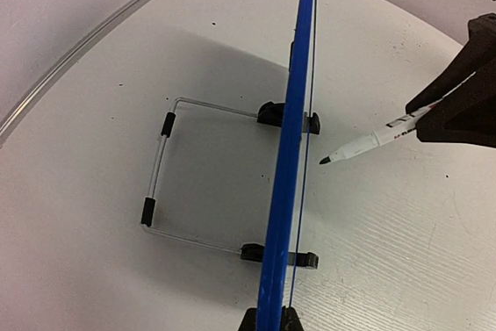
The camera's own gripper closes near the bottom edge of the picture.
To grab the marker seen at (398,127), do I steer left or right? Horizontally, the marker seen at (398,127) is offset from the gripper to the right.
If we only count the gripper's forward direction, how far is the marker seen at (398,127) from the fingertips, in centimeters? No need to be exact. Counting only the direction the gripper points, the marker seen at (398,127) is ahead of the jaw tips by 9 centimeters.
